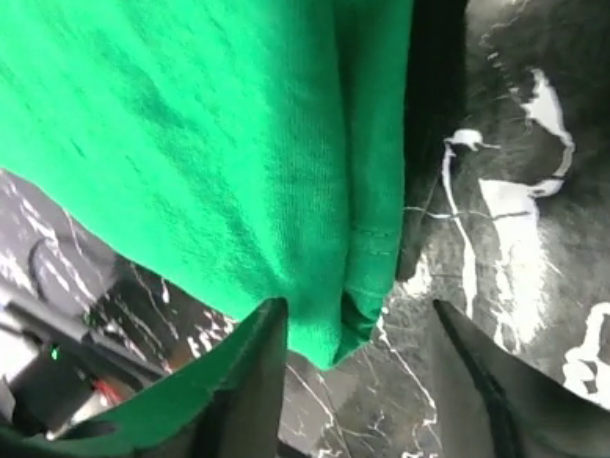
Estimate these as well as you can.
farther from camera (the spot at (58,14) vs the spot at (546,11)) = spot at (58,14)
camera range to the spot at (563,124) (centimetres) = 11.2
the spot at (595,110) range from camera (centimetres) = 10.6
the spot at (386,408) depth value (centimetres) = 25.6
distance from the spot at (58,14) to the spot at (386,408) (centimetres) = 19.3
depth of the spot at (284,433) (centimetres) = 37.9
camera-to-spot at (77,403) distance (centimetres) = 57.3
